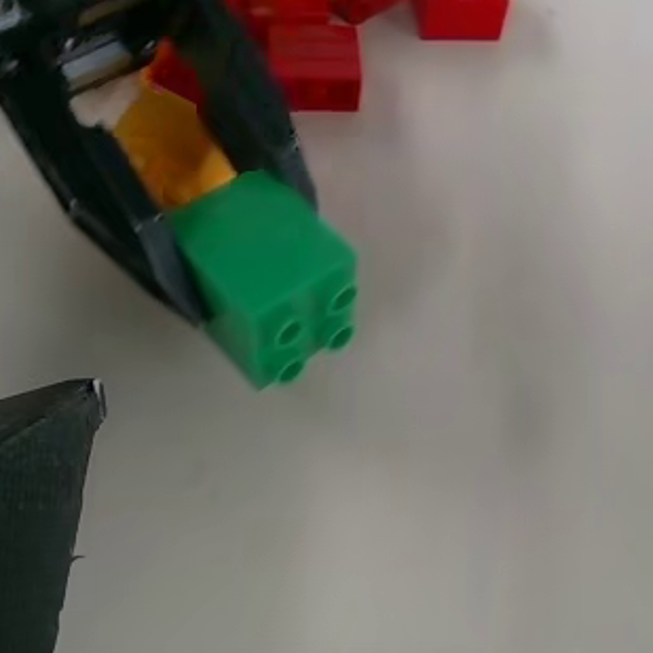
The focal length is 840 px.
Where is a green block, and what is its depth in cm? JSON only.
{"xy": [273, 271], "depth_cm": 18.8}
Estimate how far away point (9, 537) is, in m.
0.073
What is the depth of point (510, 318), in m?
0.237
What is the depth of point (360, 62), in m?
0.264
